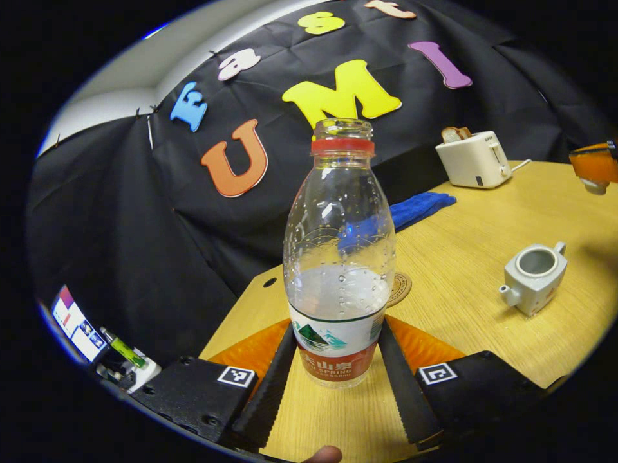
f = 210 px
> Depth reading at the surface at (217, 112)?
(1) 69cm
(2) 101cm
1
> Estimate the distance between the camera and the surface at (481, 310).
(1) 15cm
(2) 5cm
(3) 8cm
1
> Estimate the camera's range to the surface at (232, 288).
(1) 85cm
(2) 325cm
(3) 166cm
1
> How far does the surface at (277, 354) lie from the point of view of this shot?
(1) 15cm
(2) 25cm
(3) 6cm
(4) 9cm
4
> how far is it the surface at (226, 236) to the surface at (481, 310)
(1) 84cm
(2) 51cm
1
